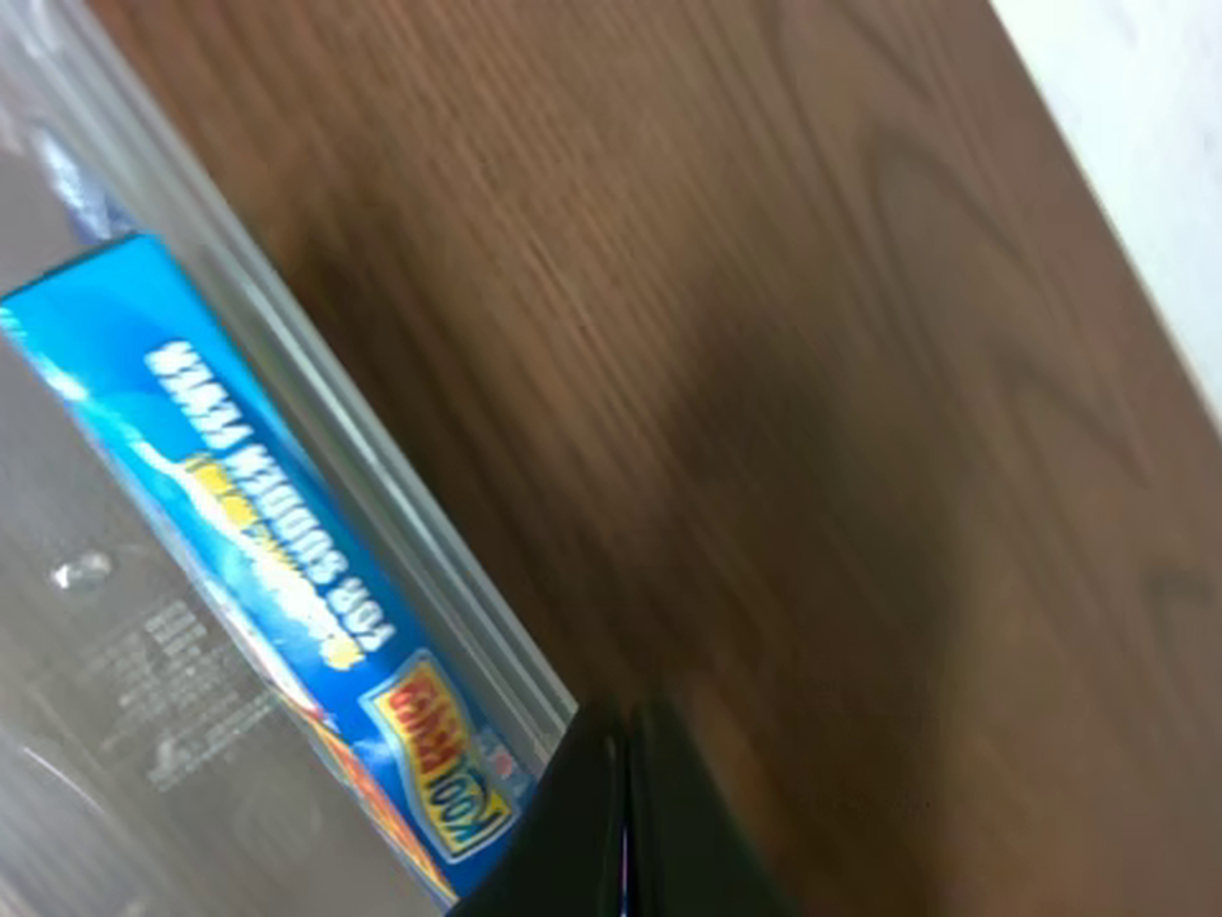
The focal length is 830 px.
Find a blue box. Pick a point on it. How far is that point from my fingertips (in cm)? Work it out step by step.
Where the fingertips would meet: at (624, 758), depth ~ 9.5 cm
Blue box: at (238, 551), depth ~ 13.1 cm
Ahead = object depth - fingertip depth = 13.1 - 9.5 = 3.6 cm
Right of the fingertips ~ -6.2 cm
Down from the fingertips ~ -1.9 cm
Straight-line distance = sqrt(ahead**2 + right**2 + down**2) = sqrt(3.6**2 + (-6.2)**2 + (-1.9)**2) = 7.4 cm
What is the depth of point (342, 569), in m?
0.135
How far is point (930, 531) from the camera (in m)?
0.326
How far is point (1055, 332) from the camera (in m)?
0.365
